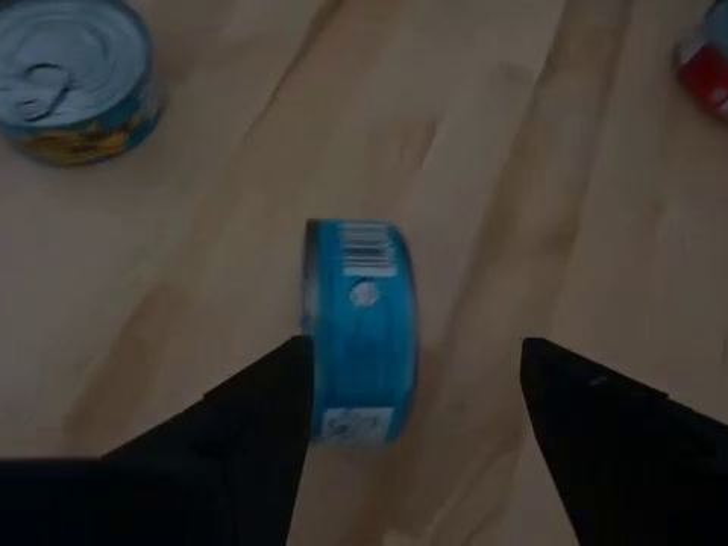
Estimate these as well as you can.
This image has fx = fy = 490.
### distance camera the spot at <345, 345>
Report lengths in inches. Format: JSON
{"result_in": 5.9}

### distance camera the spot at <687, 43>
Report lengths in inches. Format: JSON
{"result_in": 12.2}

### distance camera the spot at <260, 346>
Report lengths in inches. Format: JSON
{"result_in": 8.9}

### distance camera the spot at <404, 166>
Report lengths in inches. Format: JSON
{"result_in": 10.6}

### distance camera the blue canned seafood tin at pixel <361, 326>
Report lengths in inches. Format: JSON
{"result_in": 5.9}

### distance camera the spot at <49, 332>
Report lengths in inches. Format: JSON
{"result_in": 8.6}

